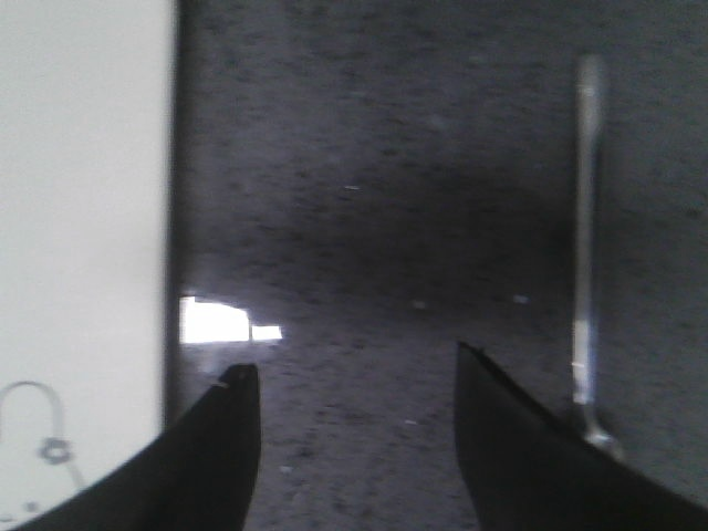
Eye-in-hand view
<question>is the camera less than 3.9 in away from the surface at (118, 51)</question>
<answer>no</answer>
<question>Estimate, in the real 3D scene, the distance from the surface at (507, 121) to the surface at (118, 51).</question>
<answer>Just about 5.5 in.</answer>
<question>how about the surface at (507, 121), is it farther than 4 in from the camera</question>
<answer>yes</answer>
<question>i need the depth for the surface at (49, 108)</question>
<answer>Looks like 7.4 in.</answer>
